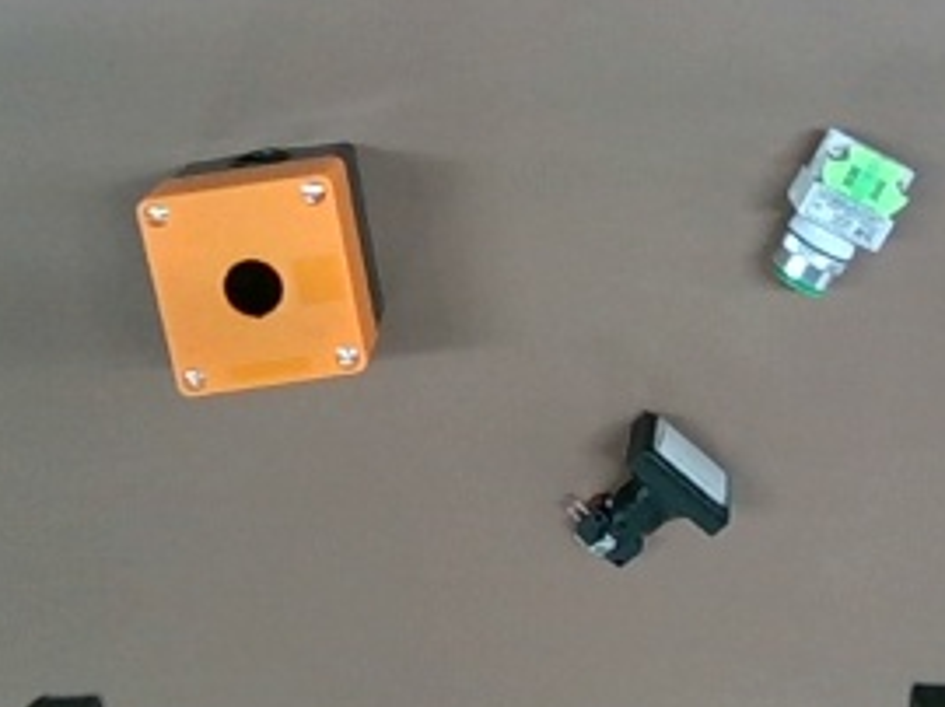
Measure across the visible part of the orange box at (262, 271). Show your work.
True size ≈ 8.5 cm
Endpoints: (242, 158), (282, 382)
Size in the image = √((282 − 242)² + (382 − 158)²) = 228 px
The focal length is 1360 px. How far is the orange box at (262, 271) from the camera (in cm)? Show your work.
Distance from the camera = focal length × true size ÷ size in the image = 1360 × 8.5 ÷ 228 = 50.7 cm
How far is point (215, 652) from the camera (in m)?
0.603
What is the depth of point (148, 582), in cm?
59.3
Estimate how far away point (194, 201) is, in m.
0.487
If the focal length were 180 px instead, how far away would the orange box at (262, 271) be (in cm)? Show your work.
Distance from the camera = focal length × true size ÷ size in the image = 180 × 8.5 ÷ 228 = 6.7 cm
